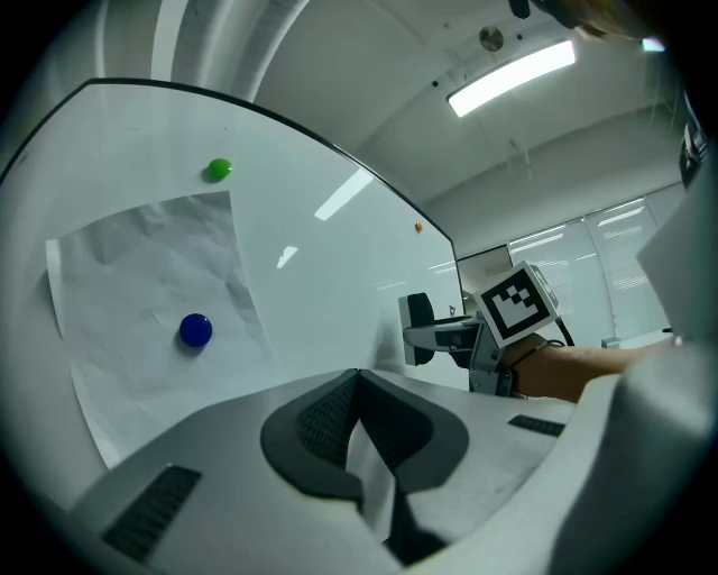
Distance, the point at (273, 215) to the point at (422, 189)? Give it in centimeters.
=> ~297 cm
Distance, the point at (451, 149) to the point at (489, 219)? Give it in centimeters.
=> ~114 cm
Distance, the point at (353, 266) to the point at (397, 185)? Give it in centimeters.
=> ~272 cm
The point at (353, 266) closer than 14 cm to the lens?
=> no
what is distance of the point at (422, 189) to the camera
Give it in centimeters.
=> ~246 cm
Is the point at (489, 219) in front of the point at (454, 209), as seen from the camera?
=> yes
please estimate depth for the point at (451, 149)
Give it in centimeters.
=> ~170 cm
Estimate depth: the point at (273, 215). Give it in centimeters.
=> ~19 cm
